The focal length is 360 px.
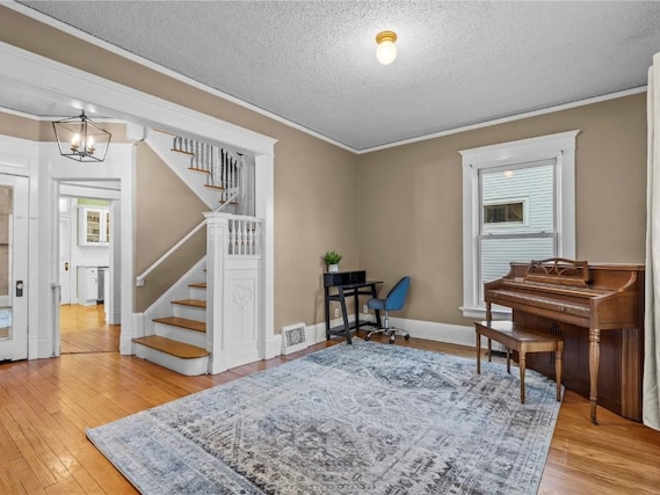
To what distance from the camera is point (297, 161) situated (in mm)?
4406

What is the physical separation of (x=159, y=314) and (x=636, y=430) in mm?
4621

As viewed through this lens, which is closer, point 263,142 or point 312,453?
point 312,453

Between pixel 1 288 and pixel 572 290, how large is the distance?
5448 millimetres

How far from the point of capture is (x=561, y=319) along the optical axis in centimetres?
256

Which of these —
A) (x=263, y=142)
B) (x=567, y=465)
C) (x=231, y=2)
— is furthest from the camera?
(x=263, y=142)

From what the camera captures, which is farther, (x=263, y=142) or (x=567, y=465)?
(x=263, y=142)

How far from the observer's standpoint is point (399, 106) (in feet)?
12.4

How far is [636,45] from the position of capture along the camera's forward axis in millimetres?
2625

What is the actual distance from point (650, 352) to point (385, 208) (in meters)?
3.41

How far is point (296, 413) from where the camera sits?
8.34 ft

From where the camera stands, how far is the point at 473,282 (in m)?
4.28

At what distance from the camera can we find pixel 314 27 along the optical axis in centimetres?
247

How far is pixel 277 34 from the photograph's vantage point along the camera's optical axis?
2.56m

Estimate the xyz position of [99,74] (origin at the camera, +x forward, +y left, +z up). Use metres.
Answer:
(2.64, 1.68, 1.26)

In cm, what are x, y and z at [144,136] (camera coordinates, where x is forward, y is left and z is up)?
(436, 224, 135)

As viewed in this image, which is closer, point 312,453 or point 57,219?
point 312,453

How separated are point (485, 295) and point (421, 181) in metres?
1.86

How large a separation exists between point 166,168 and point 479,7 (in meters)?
3.87

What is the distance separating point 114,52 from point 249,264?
213 centimetres

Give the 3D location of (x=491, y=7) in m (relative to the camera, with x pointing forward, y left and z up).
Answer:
(2.24, -1.03, 1.53)

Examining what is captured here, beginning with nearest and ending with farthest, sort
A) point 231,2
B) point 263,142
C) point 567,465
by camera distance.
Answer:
point 567,465 < point 231,2 < point 263,142

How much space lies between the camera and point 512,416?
95.7 inches
